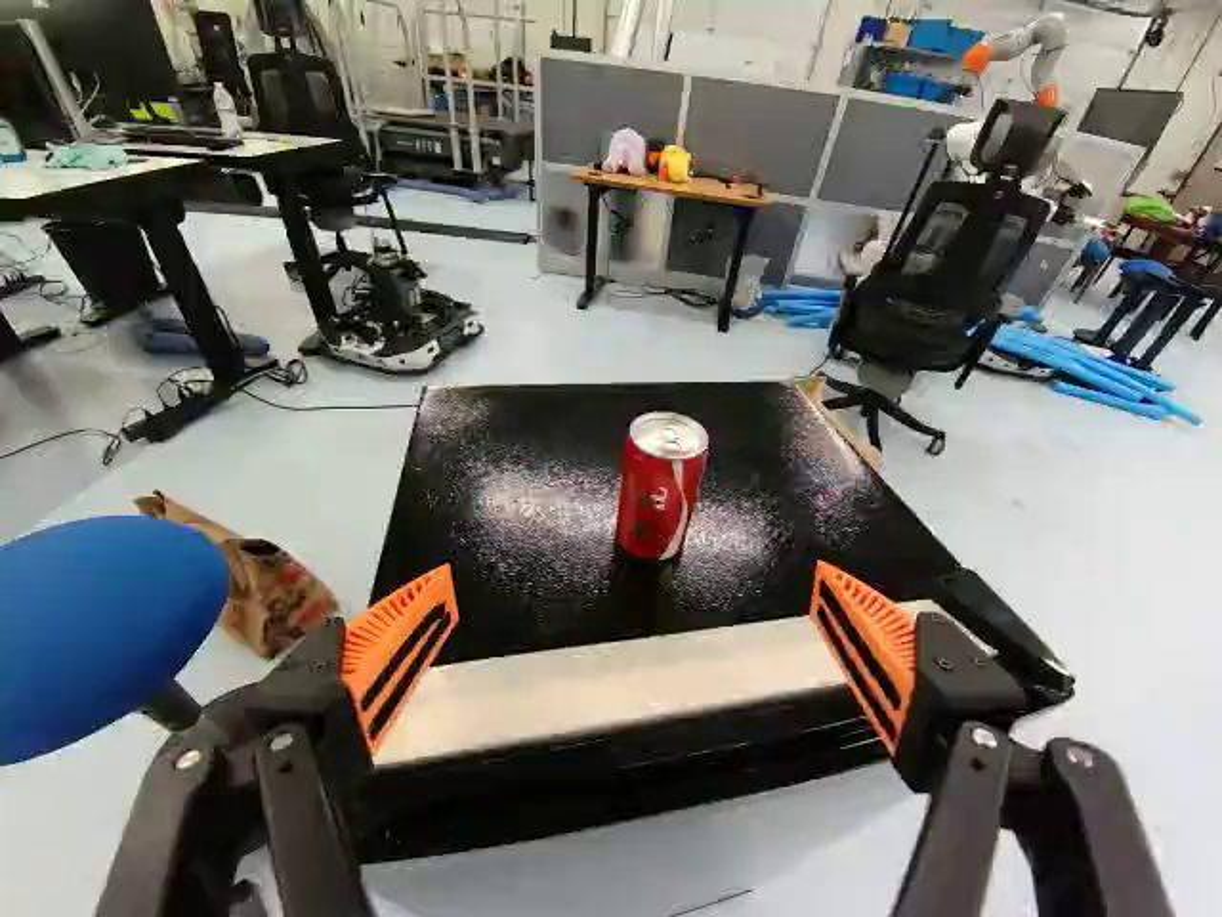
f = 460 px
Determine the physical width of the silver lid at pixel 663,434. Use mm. About 54 mm.
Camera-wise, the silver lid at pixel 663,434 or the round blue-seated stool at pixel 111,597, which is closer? The silver lid is the nearer one.
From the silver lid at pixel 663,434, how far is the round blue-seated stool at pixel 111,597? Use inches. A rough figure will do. Approximately 25 in.
